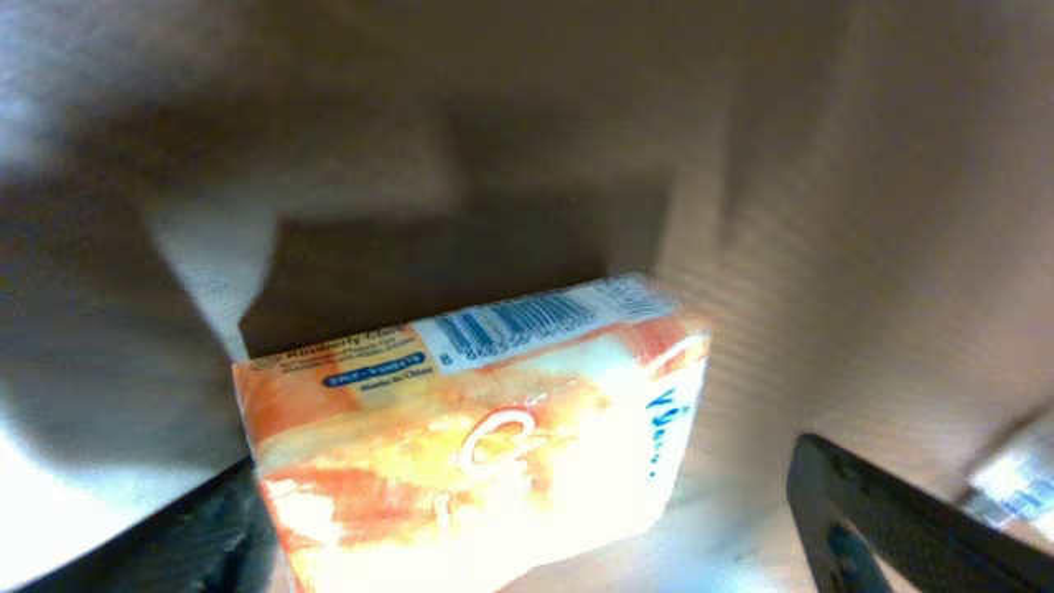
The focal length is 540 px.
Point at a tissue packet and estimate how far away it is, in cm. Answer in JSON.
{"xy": [470, 434], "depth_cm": 7.7}
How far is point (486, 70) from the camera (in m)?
0.081
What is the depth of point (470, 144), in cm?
8.6
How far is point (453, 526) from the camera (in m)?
0.086
